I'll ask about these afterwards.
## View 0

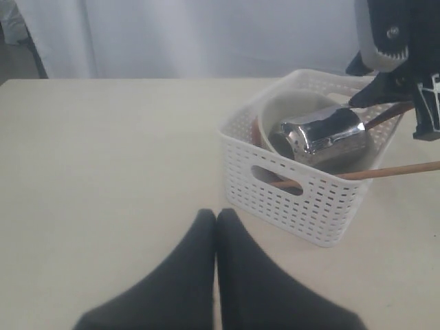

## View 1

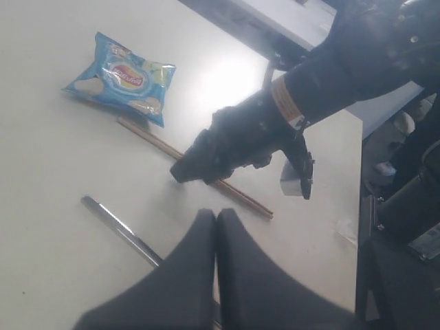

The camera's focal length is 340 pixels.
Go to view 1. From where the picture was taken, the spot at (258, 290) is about sixty-seven millimetres away.
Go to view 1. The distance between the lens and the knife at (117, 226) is three hundred twenty-seven millimetres.
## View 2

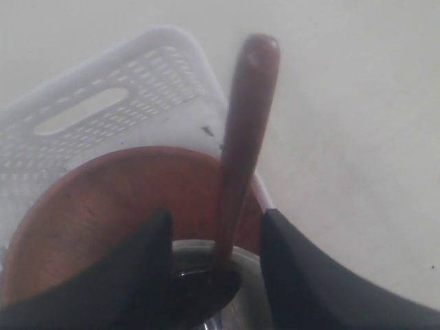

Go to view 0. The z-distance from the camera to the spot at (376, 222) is three hundred seventy-four millimetres.
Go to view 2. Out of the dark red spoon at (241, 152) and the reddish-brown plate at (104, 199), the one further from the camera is the dark red spoon.
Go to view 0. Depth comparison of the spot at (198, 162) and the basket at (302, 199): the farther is the spot at (198, 162).
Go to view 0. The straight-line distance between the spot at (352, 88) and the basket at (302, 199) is two hundred eighteen millimetres.
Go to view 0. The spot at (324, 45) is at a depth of nine hundred thirty-eight millimetres.
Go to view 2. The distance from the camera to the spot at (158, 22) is two hundred thirty-nine millimetres.
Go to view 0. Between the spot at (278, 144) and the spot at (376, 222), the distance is one hundred forty-four millimetres.
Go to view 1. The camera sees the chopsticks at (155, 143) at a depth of four hundred forty millimetres.
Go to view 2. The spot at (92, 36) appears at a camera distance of two hundred forty-nine millimetres.
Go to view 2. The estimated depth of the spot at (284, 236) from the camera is ninety-four millimetres.
